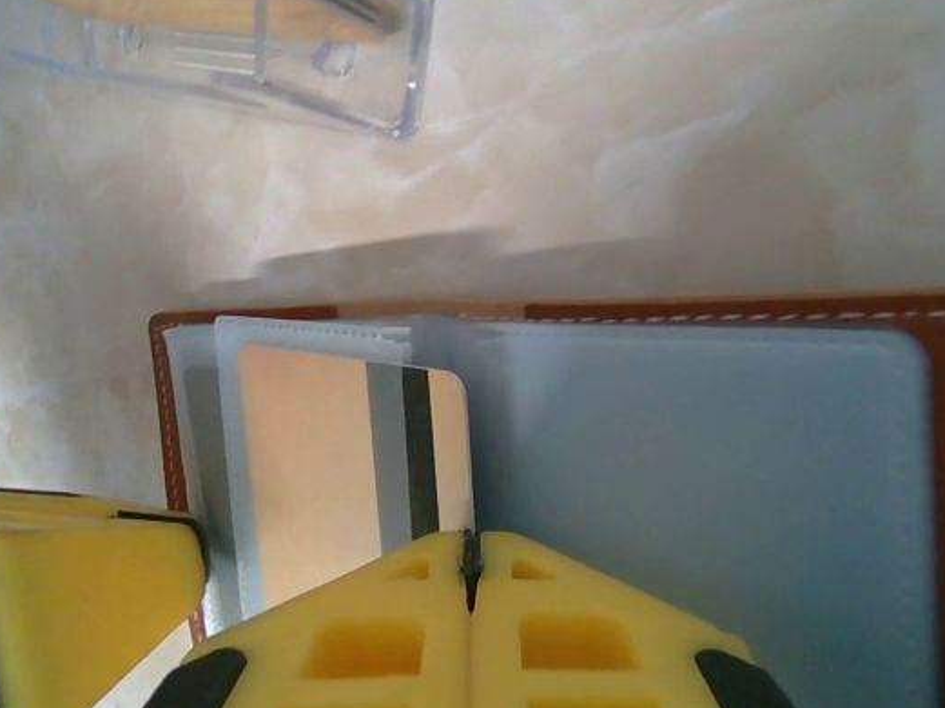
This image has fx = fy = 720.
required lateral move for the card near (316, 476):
Left
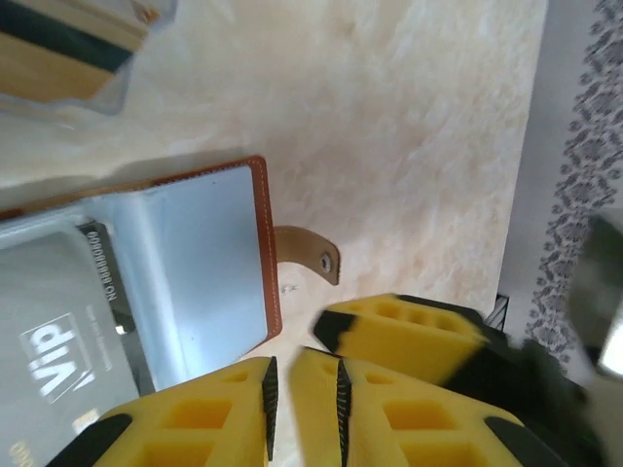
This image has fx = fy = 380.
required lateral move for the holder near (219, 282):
Left
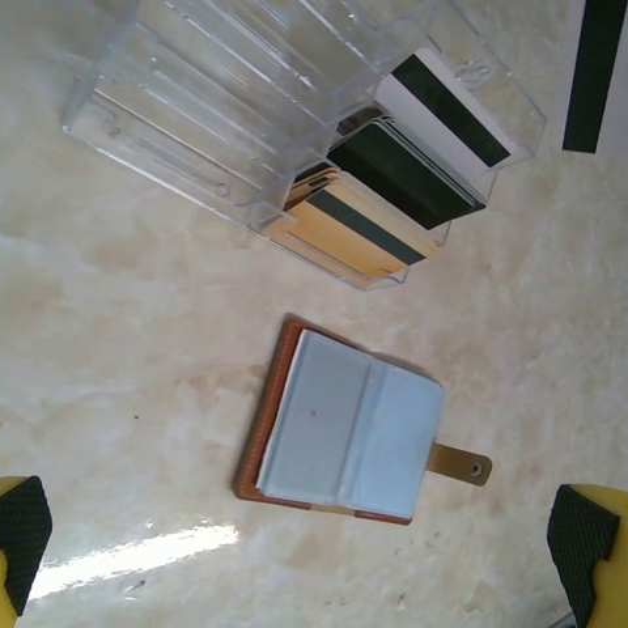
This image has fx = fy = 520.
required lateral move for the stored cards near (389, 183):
Right
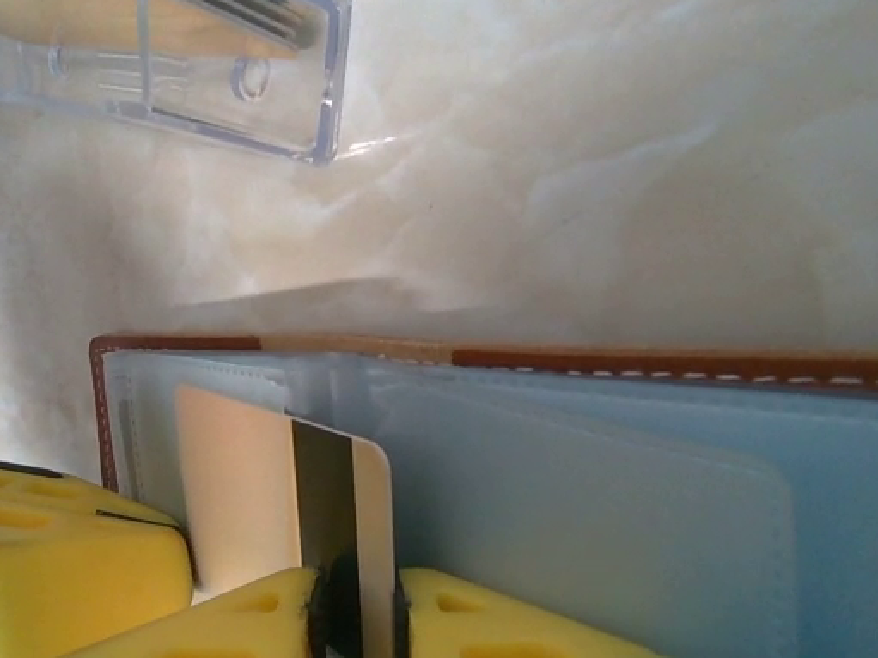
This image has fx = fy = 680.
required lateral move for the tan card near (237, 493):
Left
